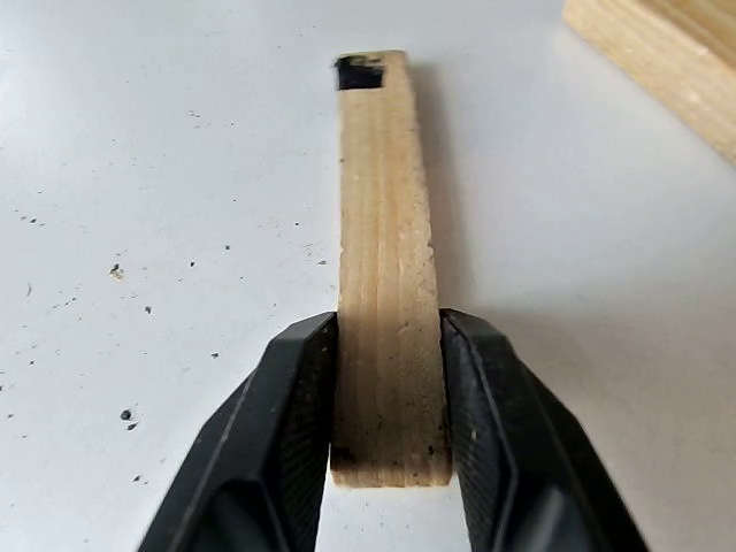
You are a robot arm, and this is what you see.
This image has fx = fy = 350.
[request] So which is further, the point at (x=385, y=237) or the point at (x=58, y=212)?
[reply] point at (x=58, y=212)
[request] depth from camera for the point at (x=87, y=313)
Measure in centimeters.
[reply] 12
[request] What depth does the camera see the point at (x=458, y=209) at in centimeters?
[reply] 13
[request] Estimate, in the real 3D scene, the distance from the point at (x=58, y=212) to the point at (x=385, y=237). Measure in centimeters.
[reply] 13
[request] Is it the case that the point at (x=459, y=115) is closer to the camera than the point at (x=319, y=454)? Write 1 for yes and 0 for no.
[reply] 0
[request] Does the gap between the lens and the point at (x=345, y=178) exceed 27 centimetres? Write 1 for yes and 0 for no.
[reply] 0
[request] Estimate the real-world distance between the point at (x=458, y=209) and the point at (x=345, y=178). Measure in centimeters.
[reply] 4
